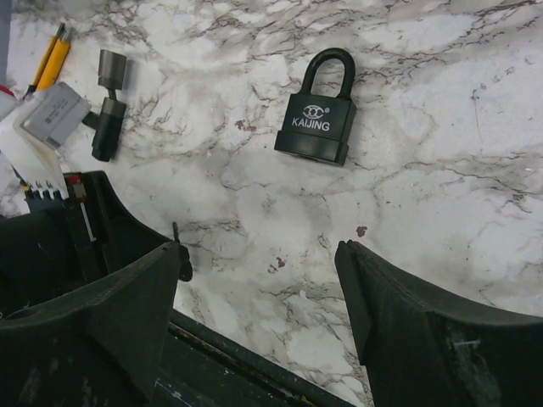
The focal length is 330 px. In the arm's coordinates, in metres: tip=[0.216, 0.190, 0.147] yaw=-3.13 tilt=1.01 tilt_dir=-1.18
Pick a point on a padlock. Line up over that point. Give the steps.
Padlock: pixel (317, 123)
Going straight down, the gripper lands at: (355, 234)
Offset right in the image ~ -0.017 m
Offset up in the image ~ 0.085 m
Image right, in the arm's axes = (cos(yaw), sin(yaw)) = (cos(-3.13), sin(-3.13)) = (-1.000, -0.012)
Image up, in the arm's axes = (-sin(yaw), cos(yaw)) = (0.012, -1.000)
Move = offset right * image right + offset up * image up = -0.017 * (-1.000, -0.012) + 0.085 * (0.012, -1.000) = (0.018, -0.085) m
Target = tip + move = (0.216, 0.190) + (0.018, -0.085) = (0.234, 0.105) m
Length of the move = sqrt(0.018**2 + (-0.085)**2) = 0.087 m
Lined up before the move (within 0.02 m)? 0.087 >= 0.02, so no
